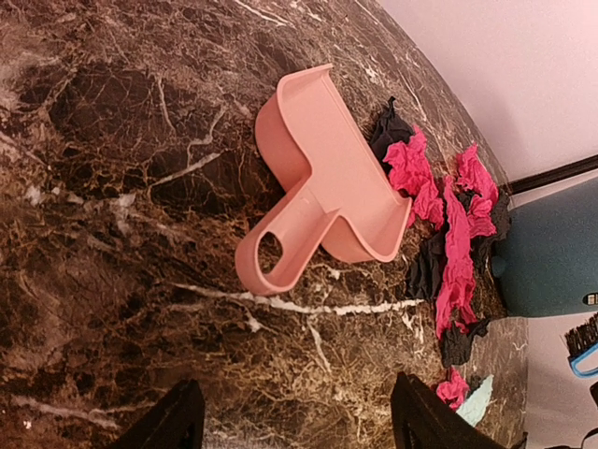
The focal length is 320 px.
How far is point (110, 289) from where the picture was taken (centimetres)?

about 12.1 centimetres

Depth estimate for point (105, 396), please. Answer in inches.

about 4.2 inches

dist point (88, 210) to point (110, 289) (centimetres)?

about 3.6 centimetres

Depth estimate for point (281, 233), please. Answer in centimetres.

about 14.4 centimetres

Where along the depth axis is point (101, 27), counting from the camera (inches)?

about 5.4 inches

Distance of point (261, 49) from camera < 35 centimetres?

yep

